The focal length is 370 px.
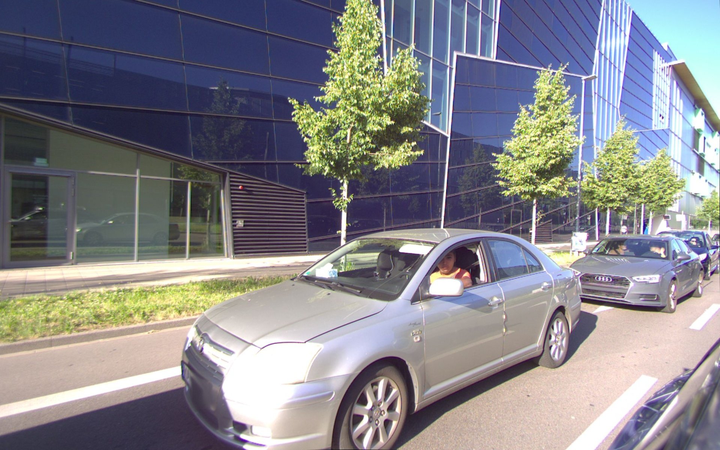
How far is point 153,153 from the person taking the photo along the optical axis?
10.4 m

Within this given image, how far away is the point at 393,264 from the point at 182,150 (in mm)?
8623

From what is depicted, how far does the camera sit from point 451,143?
1860 centimetres

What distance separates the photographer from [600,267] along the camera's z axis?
284 inches

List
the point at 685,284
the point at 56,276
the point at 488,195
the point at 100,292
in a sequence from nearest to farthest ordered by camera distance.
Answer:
1. the point at 100,292
2. the point at 685,284
3. the point at 56,276
4. the point at 488,195

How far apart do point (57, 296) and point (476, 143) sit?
743 inches

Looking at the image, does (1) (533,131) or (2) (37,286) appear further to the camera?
(1) (533,131)

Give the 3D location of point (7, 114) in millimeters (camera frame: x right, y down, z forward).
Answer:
(-7937, -2338, 8491)

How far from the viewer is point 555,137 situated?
14411 mm

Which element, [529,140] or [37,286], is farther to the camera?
[529,140]

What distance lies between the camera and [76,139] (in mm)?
10683

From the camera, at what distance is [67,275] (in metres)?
7.82

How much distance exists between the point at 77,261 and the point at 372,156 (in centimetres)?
783

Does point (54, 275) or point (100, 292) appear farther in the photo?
point (54, 275)

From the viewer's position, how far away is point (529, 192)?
51.5 feet

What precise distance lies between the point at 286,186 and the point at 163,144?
3.97 meters

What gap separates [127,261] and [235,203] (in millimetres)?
3283

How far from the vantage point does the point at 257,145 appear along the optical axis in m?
12.0

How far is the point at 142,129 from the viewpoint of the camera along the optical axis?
32.6 feet

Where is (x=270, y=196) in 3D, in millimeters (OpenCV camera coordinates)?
(-2799, -771, 12350)

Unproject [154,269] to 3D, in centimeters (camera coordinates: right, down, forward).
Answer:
(-491, 114, 910)

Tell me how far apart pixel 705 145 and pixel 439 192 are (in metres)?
76.4

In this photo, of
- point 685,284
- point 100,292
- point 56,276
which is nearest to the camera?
point 100,292
